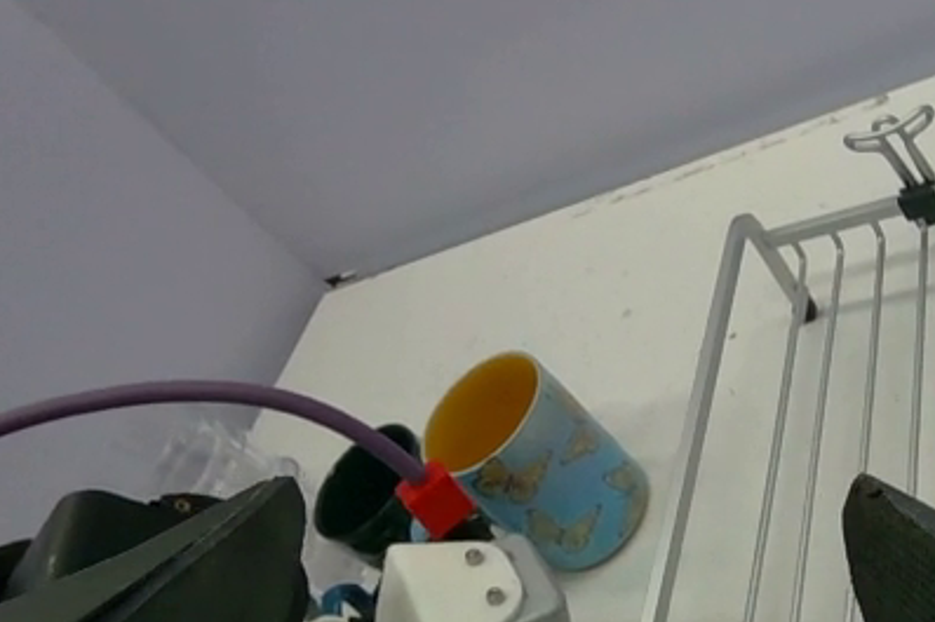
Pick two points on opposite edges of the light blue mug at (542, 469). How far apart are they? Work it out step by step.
True size ≈ 13.5 cm
Edge pixels: (456, 383), (619, 546)
Size in the image = sqrt((619 - 456)^2 + (546 - 383)^2) = 231 px
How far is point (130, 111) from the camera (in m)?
0.951
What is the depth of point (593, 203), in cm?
82.1
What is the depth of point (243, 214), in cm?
103.8
